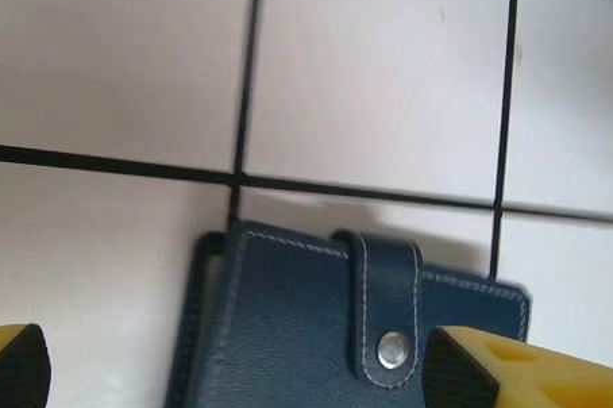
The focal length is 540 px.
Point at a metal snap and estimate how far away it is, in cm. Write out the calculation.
Position in the image: (389, 346)
Edge pixels: (392, 331), (392, 369)
Apparent size = 369 - 331 = 38 px
Real size ≈ 1.0 cm
Distance from the camera = focal length × real size / apparent size = 540 × 1.0 / 38 = 14.2 cm
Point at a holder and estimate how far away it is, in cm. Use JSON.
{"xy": [338, 368], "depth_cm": 14.5}
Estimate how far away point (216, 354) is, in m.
0.13
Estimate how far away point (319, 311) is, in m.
0.14
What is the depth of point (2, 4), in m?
0.13
